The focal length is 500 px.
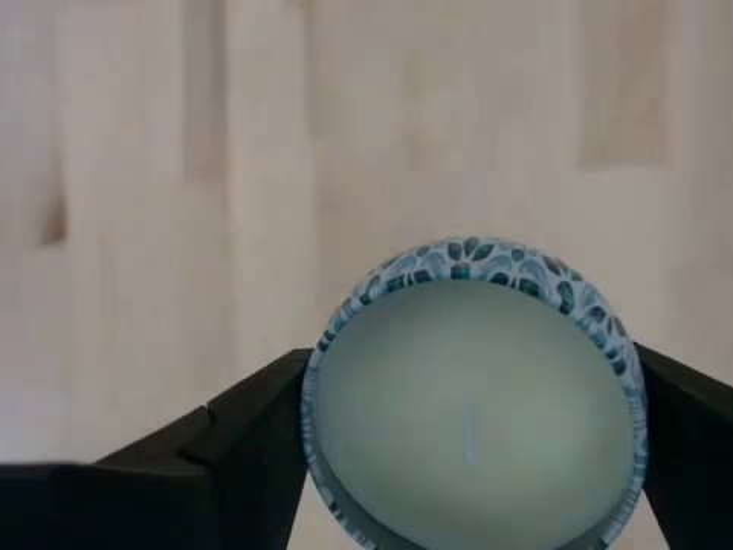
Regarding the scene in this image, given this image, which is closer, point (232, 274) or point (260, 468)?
point (260, 468)

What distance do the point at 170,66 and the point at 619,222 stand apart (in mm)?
260

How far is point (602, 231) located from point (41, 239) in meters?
0.315

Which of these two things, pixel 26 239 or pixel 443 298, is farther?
pixel 26 239

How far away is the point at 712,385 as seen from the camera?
0.246 ft

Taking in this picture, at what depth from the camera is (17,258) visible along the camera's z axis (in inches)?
11.93

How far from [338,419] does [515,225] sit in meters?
0.188

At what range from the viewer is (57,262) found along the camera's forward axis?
0.300 m

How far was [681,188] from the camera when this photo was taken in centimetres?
24.4

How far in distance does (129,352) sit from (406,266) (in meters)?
0.254

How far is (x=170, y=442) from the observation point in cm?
6.5

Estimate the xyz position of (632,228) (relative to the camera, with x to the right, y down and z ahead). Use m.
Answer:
(0.142, -0.025, 0.248)

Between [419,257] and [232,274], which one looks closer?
[419,257]

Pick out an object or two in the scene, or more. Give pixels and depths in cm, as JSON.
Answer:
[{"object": "patterned pale-green candle", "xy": [471, 413], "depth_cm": 9.7}]

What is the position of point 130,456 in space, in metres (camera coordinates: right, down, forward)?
(-0.028, 0.022, 0.063)

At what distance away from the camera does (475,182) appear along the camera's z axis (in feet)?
0.855

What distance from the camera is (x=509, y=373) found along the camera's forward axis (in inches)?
3.72

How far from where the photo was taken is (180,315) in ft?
0.951
